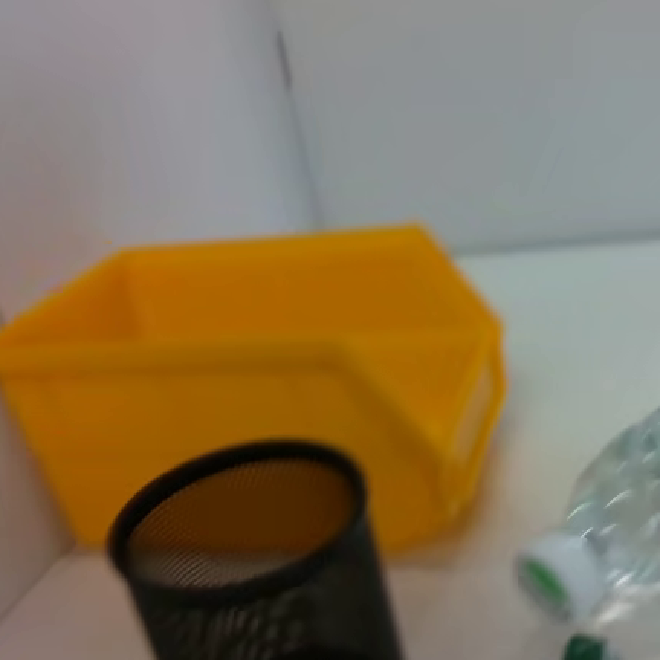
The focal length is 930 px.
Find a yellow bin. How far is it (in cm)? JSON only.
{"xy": [179, 350], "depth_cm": 37.9}
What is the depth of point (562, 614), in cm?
33.2
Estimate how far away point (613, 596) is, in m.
0.363
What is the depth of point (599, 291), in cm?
65.9
